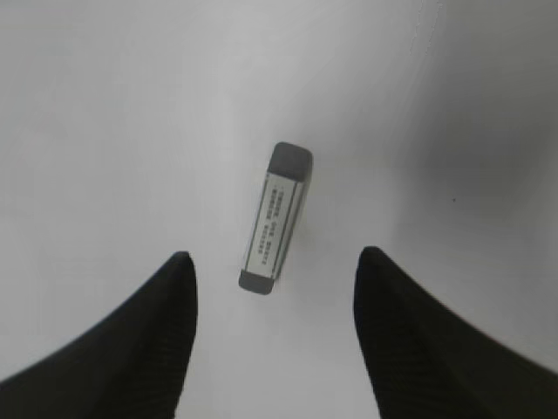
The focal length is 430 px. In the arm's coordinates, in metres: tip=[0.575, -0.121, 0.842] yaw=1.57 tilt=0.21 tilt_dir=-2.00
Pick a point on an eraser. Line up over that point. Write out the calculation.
Eraser: pixel (291, 161)
Where the gripper would land: (300, 209)
Offset right in the picture ≈ -0.004 m
Offset up in the picture ≈ 0.019 m
Picture right, in the arm's axes = (cos(yaw), sin(yaw)) = (cos(1.57), sin(1.57)) = (0.001, 1.000)
Picture up, in the arm's axes = (-sin(yaw), cos(yaw)) = (-1.000, 0.001)
Move = offset right × picture right + offset up × picture up = -0.004 × (0.001, 1.000) + 0.019 × (-1.000, 0.001) = (-0.019, -0.004) m
Target = tip + move = (0.575, -0.121) + (-0.019, -0.004) = (0.556, -0.125) m
Length of the move = √((-0.019)² + (-0.004)²) = 0.019 m
Lined up before the move (within 0.02 m)? 0.019 < 0.02, so yes
